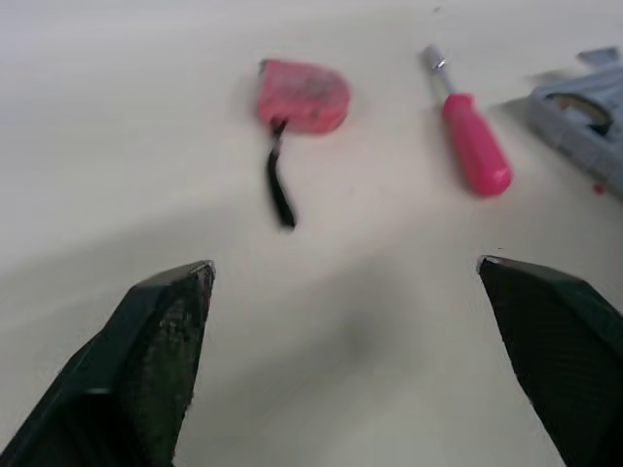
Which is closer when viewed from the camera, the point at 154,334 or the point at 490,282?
the point at 154,334

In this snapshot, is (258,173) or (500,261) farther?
(258,173)

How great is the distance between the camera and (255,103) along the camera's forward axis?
211 millimetres

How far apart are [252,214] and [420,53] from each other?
19.5 cm

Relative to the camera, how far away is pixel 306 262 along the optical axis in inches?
6.04

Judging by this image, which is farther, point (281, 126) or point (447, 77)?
point (447, 77)

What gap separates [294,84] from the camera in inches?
8.74

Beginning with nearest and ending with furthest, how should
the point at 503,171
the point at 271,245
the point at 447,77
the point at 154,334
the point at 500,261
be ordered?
the point at 154,334 → the point at 500,261 → the point at 271,245 → the point at 503,171 → the point at 447,77

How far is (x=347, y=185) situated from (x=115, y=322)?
137 millimetres

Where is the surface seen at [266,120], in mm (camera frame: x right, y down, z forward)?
(-26, -62, 205)

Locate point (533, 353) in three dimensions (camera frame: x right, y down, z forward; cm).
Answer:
(4.5, 2.4, 7.9)

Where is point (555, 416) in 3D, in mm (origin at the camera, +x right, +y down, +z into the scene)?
(45, 34, 72)

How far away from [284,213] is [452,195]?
0.085 meters

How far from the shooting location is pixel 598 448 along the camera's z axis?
63 mm

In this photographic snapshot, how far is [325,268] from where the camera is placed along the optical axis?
0.501ft

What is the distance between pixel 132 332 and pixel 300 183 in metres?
0.129

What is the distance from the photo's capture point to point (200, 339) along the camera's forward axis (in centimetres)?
8.7

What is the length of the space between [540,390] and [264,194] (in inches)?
5.07

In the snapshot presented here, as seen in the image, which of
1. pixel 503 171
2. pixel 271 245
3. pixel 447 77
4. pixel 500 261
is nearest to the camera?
pixel 500 261

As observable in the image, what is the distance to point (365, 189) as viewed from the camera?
186 millimetres

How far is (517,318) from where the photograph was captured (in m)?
0.085

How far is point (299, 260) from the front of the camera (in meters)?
0.154

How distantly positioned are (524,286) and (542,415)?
0.025m
